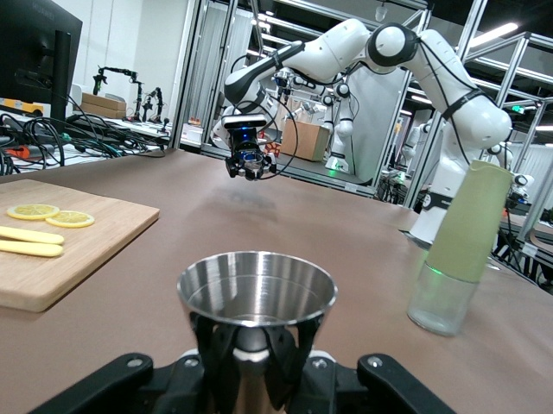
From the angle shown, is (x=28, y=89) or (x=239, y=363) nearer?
(x=239, y=363)

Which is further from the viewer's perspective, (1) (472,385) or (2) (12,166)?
(2) (12,166)

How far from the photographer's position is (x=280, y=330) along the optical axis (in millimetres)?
85

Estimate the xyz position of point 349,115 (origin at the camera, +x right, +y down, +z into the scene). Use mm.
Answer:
(587, -809, 2821)

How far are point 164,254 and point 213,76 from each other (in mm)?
2010

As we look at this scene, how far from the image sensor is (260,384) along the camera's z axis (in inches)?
3.40

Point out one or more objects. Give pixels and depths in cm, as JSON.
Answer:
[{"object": "steel cup", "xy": [257, 302], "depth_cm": 12.1}]

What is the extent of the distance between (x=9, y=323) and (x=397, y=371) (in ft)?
1.037

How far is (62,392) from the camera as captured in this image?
0.285 ft

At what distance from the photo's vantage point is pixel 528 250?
5.244ft

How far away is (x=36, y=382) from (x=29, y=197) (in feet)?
1.234

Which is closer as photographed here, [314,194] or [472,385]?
[472,385]

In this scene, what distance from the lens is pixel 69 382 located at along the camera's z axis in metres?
0.235

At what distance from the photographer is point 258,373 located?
0.280 feet

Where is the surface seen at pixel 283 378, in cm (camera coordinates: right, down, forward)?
(0.1, 4.6, 9.1)

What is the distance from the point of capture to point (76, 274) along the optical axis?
0.342m

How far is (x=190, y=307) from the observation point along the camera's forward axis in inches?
3.64

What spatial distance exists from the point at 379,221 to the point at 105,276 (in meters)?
0.928
